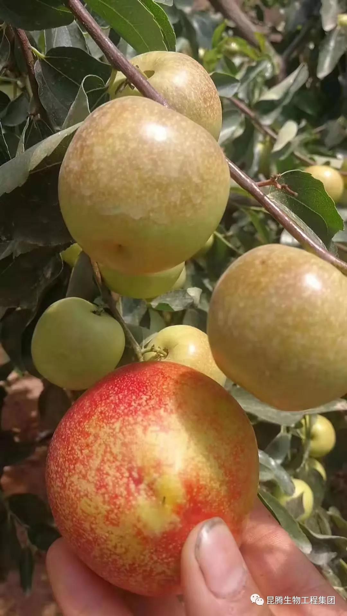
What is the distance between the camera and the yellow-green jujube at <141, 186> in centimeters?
16.8 centimeters
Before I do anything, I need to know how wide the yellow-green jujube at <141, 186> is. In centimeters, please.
4.0 centimeters
